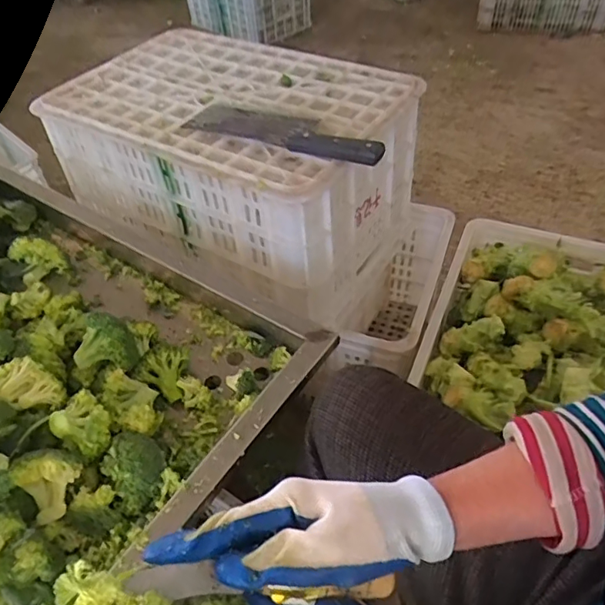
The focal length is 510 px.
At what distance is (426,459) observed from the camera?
1.438 feet

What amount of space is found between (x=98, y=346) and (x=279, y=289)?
10.24 inches

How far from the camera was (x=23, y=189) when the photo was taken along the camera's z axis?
0.851 metres

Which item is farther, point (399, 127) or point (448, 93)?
point (448, 93)

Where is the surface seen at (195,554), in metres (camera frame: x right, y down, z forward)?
(-0.060, 0.140, 0.286)

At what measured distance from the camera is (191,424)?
56.5cm

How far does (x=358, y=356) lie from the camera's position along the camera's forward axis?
0.842 meters

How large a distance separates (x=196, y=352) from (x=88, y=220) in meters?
0.288

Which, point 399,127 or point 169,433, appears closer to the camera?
point 169,433

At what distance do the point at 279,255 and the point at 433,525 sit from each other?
43.8 centimetres

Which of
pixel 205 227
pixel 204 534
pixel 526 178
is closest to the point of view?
pixel 204 534

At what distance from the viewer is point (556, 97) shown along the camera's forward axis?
191.4 cm

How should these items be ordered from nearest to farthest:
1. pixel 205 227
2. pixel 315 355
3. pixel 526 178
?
pixel 315 355, pixel 205 227, pixel 526 178

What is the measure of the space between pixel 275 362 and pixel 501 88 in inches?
76.96

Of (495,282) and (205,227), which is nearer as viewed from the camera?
(205,227)

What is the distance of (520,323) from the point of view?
80.8cm

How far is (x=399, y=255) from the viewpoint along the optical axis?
3.647 ft

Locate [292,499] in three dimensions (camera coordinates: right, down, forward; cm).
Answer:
(-0.6, 11.7, 30.7)

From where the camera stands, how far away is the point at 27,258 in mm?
755

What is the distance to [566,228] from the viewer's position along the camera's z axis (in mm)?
1393

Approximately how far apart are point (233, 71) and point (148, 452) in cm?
64.9

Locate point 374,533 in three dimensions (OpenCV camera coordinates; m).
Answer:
(0.042, 0.133, 0.297)

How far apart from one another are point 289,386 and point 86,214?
44.5 centimetres
